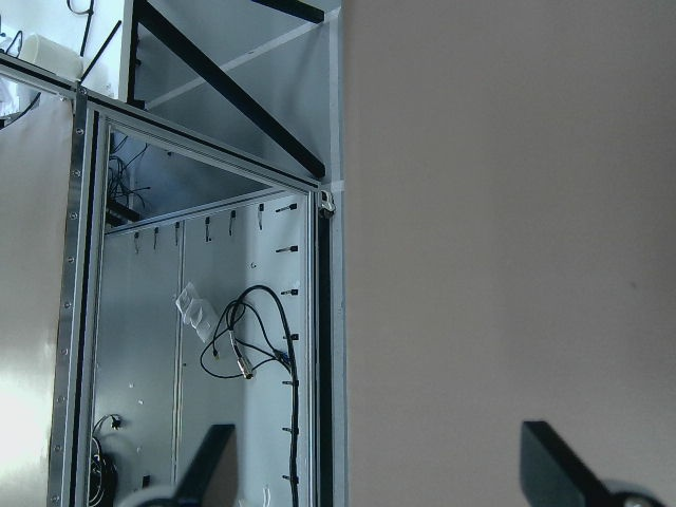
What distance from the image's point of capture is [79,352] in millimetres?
717

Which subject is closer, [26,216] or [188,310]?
[26,216]

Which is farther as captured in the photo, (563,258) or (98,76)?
(98,76)

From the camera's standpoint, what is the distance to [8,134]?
0.884m

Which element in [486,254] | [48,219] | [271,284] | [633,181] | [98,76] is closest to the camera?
[633,181]

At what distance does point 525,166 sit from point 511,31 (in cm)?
12.0

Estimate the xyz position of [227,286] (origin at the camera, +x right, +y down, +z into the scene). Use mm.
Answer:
(-299, 82, 1326)

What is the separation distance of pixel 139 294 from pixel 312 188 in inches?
27.72

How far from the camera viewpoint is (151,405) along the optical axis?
142.0cm

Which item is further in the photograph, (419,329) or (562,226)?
(419,329)

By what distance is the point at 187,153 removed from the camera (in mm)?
927

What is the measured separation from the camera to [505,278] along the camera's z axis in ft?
1.291

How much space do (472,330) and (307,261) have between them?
801 mm

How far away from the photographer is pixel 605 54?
1.228 feet

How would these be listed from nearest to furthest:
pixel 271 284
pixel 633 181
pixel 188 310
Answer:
pixel 633 181 < pixel 271 284 < pixel 188 310

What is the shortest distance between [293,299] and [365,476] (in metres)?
0.783

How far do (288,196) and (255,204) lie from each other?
119 mm

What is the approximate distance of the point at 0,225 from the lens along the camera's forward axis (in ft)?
2.780

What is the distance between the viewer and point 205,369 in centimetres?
133.4

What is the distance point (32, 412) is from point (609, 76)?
81.0cm

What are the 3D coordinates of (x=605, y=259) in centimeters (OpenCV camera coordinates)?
(19.4, 0.2, 35.6)

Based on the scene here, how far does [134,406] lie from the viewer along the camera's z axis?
1.463 m

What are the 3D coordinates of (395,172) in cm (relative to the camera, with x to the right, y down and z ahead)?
(5.3, -7.8, 45.8)
